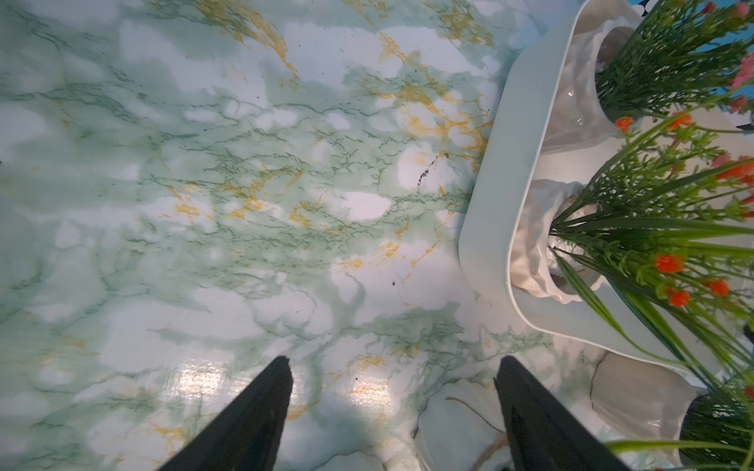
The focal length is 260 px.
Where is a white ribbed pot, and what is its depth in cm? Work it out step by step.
Pixel: (551, 195)
Opposite edges: (546, 179), (546, 296)
Size in pixels = 296 - 179 = 117 px
Actual size ~ 8.3 cm
Depth = focal length * actual size / size in pixels = 260 * 8.3 / 117 = 18.4 cm
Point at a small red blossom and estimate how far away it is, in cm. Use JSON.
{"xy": [668, 263], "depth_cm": 12.4}
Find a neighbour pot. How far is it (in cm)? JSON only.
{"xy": [642, 396], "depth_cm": 29.8}
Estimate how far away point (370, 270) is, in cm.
22.5
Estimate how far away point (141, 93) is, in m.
0.164
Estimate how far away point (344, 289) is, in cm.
21.8
